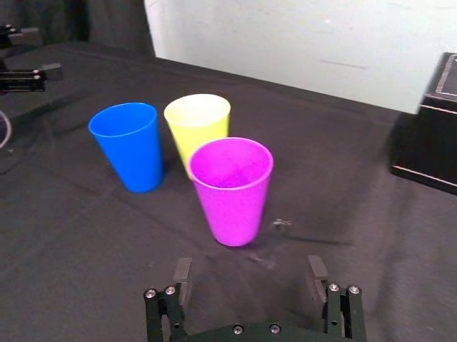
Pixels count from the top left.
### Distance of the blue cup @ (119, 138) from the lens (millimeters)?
About 248 millimeters

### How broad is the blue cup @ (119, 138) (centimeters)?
About 5.3 centimeters

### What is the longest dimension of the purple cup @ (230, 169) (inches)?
About 3.5 inches

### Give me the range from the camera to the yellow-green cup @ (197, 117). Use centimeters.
About 31.1 centimeters

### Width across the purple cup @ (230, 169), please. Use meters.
About 0.057 meters

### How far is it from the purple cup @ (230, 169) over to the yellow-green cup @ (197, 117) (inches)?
About 3.5 inches

